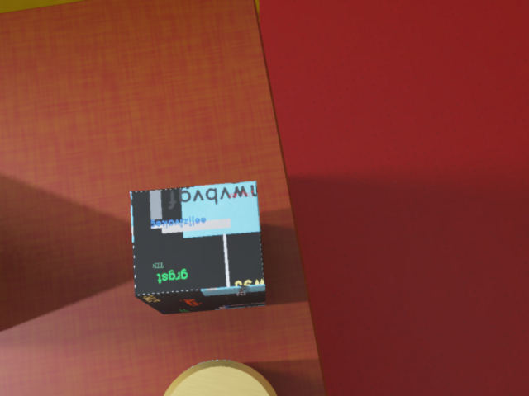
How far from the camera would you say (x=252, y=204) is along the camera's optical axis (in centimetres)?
43.5

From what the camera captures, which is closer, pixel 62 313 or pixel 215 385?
pixel 215 385

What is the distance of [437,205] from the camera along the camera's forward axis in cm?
136.2

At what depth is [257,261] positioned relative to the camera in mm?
426

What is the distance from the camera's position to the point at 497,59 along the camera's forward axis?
4.703 feet

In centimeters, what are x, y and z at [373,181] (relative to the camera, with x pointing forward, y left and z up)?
(137.4, -20.6, 3.2)

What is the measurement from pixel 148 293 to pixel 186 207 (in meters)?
0.055

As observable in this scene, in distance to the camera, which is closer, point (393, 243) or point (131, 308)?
point (131, 308)

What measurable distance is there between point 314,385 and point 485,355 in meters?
0.859

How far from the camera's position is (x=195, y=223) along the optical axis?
432 mm

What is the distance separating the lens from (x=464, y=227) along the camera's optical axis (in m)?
1.351

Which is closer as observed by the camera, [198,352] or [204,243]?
[204,243]

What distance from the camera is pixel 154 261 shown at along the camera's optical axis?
0.427m

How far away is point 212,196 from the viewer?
0.436 m

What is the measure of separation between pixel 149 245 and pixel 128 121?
177 millimetres

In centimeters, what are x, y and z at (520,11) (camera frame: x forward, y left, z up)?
(145.9, -51.5, 37.7)

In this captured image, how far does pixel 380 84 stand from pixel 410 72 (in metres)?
0.065
